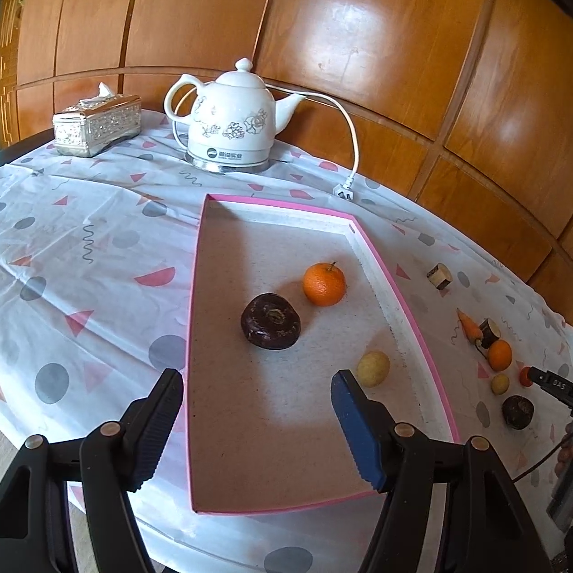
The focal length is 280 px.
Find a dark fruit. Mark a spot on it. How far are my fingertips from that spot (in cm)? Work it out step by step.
Where the fingertips would meet: at (255, 372), depth ~ 13.1 cm
Dark fruit: at (269, 320), depth ~ 19.8 cm
Ahead = object depth - fingertip depth = 19.8 - 13.1 = 6.7 cm
Right of the fingertips ~ 1.0 cm
Down from the fingertips ~ -2.0 cm
Total distance = sqrt(ahead**2 + right**2 + down**2) = sqrt(6.7**2 + 1.0**2 + (-2.0)**2) = 7.1 cm
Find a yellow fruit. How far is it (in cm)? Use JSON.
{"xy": [372, 369], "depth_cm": 19.0}
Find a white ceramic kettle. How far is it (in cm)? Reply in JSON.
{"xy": [234, 121], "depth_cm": 35.7}
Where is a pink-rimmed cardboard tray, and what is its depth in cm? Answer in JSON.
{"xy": [267, 444], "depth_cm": 15.9}
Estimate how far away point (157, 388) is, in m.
0.094
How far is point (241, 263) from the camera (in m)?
0.269
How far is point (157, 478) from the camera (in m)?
0.134
